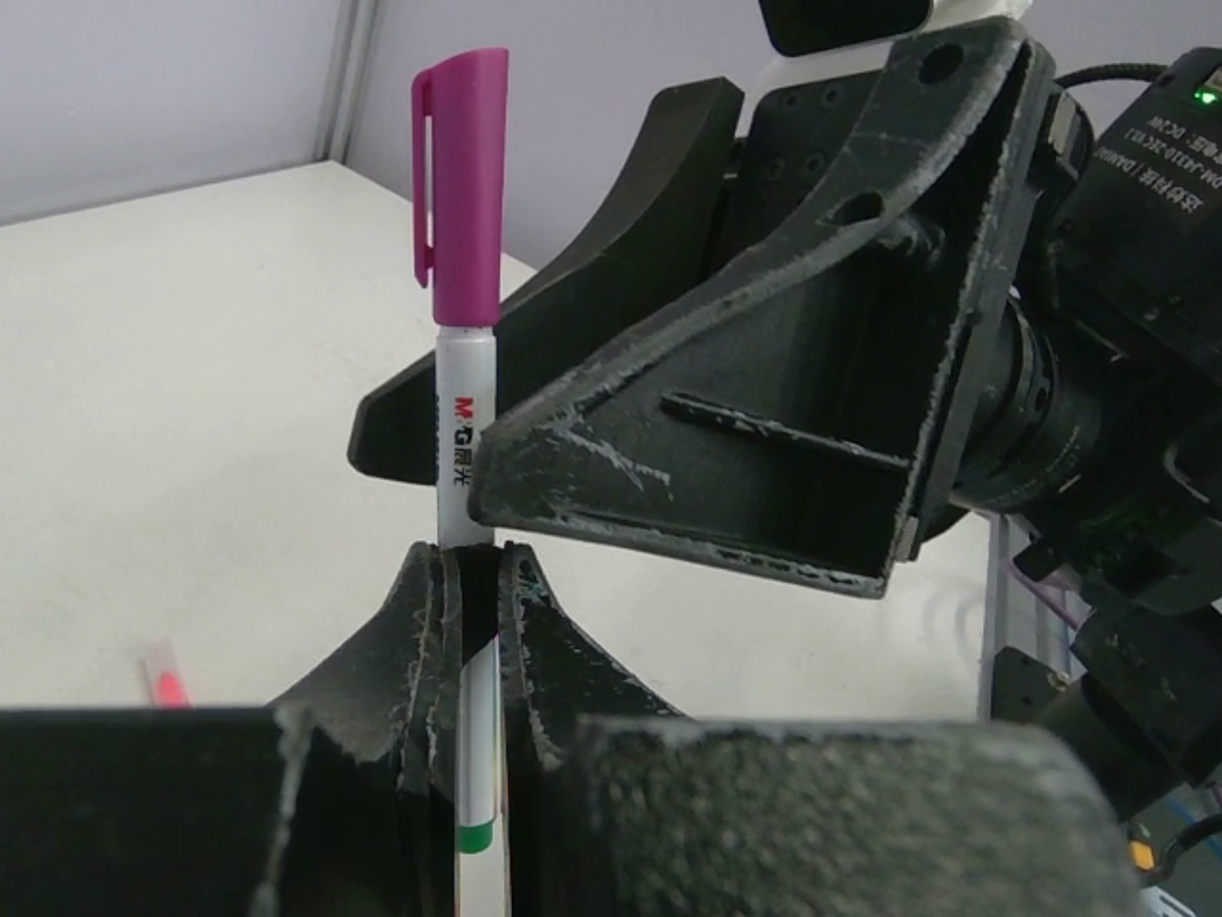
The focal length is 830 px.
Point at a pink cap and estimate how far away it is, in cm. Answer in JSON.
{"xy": [457, 90], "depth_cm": 12.6}
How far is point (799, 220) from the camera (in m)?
0.14
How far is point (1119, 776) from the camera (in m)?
0.42
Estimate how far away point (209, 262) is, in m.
0.62
